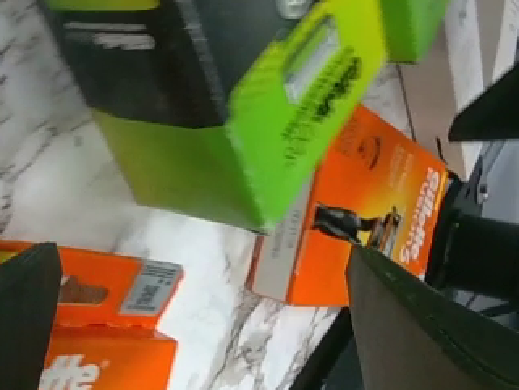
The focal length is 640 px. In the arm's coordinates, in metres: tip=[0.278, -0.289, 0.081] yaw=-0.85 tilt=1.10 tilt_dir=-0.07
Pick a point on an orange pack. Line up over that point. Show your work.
Orange pack: pixel (374, 195)
Where the gripper would land: (30, 219)
Error right in the picture: about 0.203 m
Error up in the picture: about -0.027 m, after correcting for the viewing angle (in raw pixels, the point is above the landing spot)
Picture right, in the arm's axes = (cos(yaw), sin(yaw)) = (cos(-0.85), sin(-0.85)) = (0.660, -0.751)
Picture up, in the arm's axes = (-sin(yaw), cos(yaw)) = (0.751, 0.660)
Move = error right * picture right + error up * picture up = 0.203 * (0.660, -0.751) + (-0.027) * (0.751, 0.660) = (0.114, -0.170) m
Goal = tip + move = (0.278, -0.289) + (0.114, -0.170) = (0.392, -0.459) m
Length of the move = sqrt(0.114^2 + (-0.170)^2) = 0.205 m
Lined up before moving (within 0.02 m)? 0.205 >= 0.02, so no
